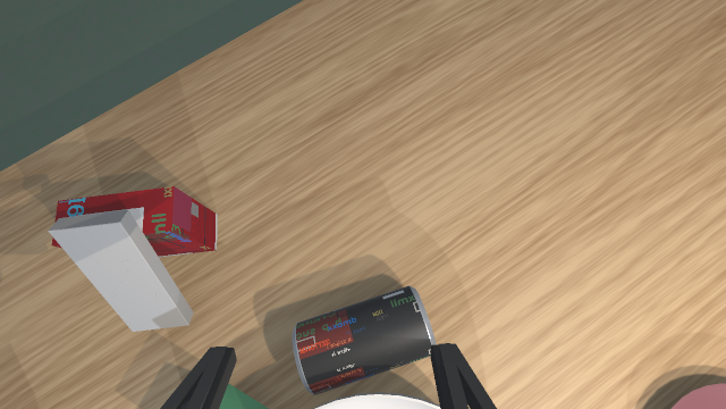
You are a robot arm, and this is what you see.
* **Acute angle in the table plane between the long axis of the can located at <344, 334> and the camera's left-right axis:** 18°
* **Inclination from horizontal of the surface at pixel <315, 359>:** 6°
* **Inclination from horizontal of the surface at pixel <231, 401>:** 90°
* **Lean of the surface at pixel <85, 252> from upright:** 34°
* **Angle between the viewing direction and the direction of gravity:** 18°
